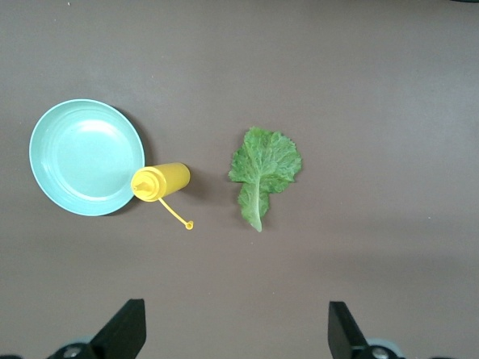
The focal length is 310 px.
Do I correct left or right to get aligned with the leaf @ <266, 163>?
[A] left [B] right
B
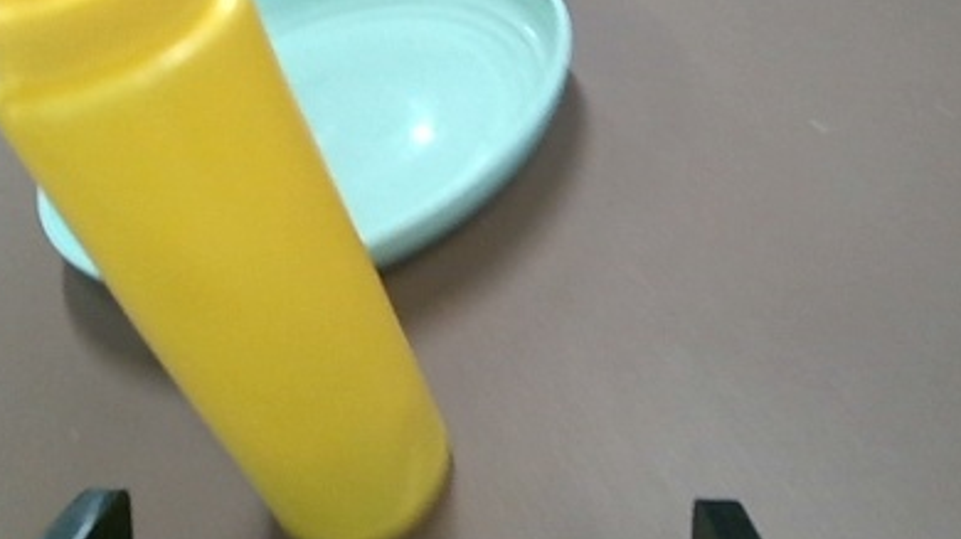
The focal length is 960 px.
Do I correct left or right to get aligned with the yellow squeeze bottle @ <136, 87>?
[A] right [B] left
B
